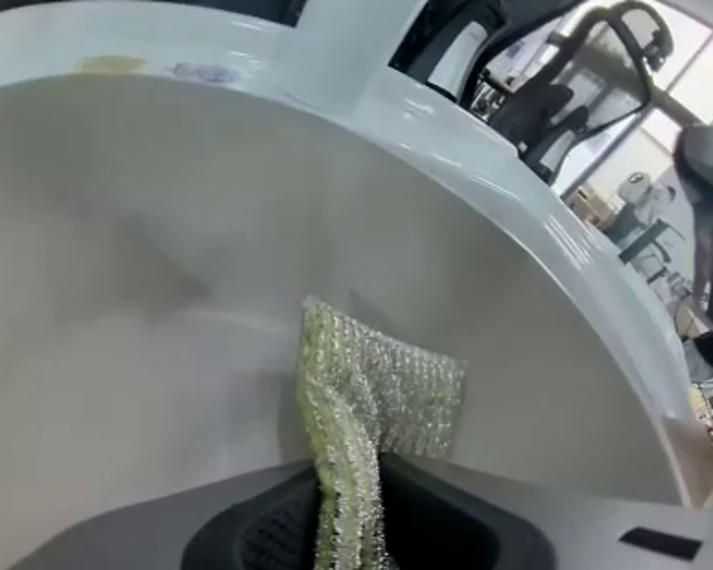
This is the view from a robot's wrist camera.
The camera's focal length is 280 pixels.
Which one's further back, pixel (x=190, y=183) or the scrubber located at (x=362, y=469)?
Pixel (x=190, y=183).
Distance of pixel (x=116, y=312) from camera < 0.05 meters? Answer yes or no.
No.
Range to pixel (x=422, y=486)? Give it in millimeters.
Approximately 65 millimeters.
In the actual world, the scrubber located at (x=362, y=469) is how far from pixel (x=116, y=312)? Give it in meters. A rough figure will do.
Approximately 0.13 meters.
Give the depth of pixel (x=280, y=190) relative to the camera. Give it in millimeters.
Approximately 134 millimeters.
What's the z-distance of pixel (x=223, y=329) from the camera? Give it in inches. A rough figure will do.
Approximately 5 inches.
